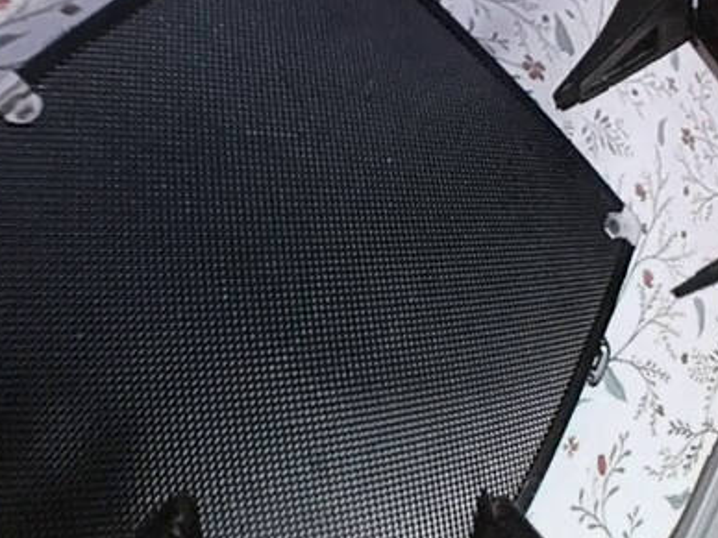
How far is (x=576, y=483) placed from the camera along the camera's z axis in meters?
0.29

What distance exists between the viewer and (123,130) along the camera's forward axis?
0.518 ft

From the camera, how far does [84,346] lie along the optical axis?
0.464 feet

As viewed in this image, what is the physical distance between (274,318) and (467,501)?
0.265ft

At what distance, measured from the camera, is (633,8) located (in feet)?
0.74

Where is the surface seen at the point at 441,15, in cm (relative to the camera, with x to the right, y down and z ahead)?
(3.2, -9.7, 22.9)

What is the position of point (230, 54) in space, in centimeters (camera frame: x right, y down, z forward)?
(-3.9, -6.4, 18.0)

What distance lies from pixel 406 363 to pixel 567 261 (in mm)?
82

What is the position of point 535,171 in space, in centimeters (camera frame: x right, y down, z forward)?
(6.7, -3.6, 23.1)

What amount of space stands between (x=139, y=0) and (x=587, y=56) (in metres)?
0.18

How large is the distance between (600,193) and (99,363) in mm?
201

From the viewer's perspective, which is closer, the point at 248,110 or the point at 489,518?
the point at 489,518

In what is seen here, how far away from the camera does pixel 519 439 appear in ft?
0.64

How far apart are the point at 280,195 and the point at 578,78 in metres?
0.15

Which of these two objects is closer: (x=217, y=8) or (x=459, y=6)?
(x=217, y=8)

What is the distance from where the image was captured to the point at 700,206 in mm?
406

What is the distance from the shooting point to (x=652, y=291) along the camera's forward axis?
0.35 meters

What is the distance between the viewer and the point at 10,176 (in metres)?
0.14

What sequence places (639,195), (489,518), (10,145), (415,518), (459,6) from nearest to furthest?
(489,518) < (10,145) < (415,518) < (459,6) < (639,195)

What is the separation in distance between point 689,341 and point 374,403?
0.898 ft

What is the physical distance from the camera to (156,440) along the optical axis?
0.14 m

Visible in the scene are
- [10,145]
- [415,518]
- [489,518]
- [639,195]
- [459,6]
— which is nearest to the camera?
[489,518]
